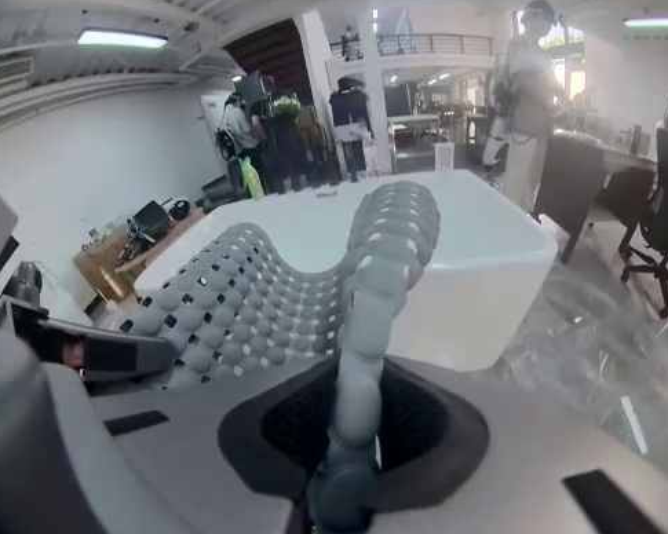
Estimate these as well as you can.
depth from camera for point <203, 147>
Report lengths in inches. Around 146.6 in.
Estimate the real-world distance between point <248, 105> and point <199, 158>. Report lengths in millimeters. Just about 1668 mm.
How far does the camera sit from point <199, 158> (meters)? It's about 3.670 m away.
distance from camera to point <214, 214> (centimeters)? Around 115.2 cm.
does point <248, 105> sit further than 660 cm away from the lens No
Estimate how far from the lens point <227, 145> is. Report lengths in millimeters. It's roughly 2259 mm from the lens.
